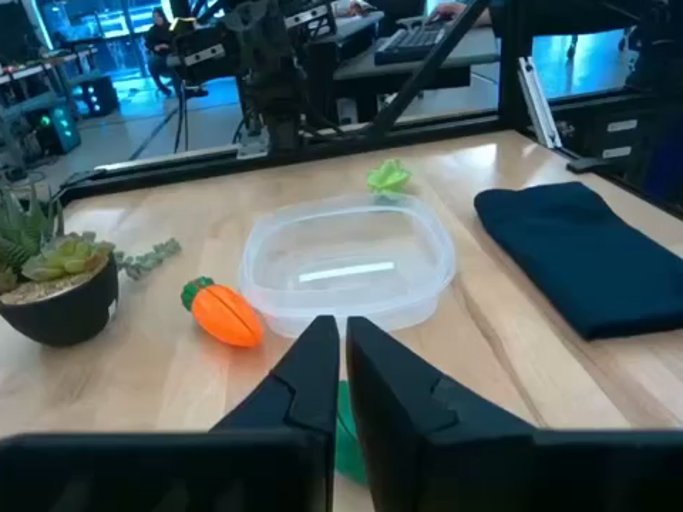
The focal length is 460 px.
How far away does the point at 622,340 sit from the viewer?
0.325 m

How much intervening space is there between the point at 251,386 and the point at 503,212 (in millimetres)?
310

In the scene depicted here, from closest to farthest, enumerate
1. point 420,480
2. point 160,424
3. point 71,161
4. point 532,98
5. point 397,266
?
point 420,480 → point 160,424 → point 397,266 → point 532,98 → point 71,161

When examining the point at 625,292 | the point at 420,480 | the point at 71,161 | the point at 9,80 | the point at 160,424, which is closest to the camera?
the point at 420,480

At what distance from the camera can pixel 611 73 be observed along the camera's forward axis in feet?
2.919

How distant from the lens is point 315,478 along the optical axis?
0.122ft

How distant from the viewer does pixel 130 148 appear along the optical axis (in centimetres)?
426.7

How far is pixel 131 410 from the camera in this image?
1.014 ft

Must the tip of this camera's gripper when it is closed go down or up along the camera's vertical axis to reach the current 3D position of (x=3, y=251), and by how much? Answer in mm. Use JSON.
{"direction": "up", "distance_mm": 24}

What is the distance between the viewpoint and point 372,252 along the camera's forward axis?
1.508ft

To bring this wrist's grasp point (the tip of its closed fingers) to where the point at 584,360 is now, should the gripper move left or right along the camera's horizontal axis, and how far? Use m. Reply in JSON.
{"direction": "right", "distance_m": 0.156}

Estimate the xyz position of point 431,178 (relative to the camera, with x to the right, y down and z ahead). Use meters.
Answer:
(0.117, -0.102, 0.617)

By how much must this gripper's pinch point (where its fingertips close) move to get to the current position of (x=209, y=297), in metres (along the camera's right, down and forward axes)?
(-0.106, 0.013, 0.250)

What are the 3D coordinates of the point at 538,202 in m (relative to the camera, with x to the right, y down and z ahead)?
(0.200, -0.054, 0.488)

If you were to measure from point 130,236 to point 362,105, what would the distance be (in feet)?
2.360

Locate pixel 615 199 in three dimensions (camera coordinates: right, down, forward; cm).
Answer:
(28.4, -5.9, 50.3)

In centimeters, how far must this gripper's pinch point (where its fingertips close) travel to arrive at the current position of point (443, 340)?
24.6

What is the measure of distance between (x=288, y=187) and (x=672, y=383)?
1.604 ft

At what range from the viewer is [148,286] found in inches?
17.94

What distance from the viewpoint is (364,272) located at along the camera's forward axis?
1.405 feet

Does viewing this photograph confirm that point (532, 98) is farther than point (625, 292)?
Yes

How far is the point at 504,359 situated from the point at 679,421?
9.5 cm

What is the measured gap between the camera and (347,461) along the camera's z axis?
0.839ft

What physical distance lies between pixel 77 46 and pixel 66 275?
483.2cm

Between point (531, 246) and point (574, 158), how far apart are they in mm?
269

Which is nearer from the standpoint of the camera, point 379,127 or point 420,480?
point 420,480

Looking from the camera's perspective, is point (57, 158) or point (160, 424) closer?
point (160, 424)
